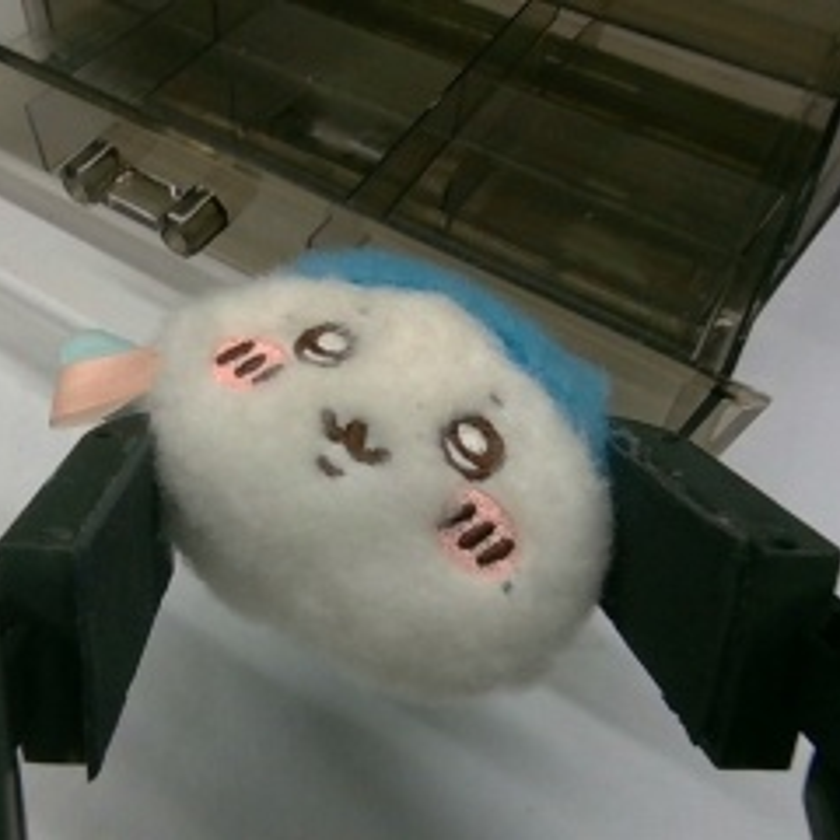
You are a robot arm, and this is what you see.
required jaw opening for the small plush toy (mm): 54
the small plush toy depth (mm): 76
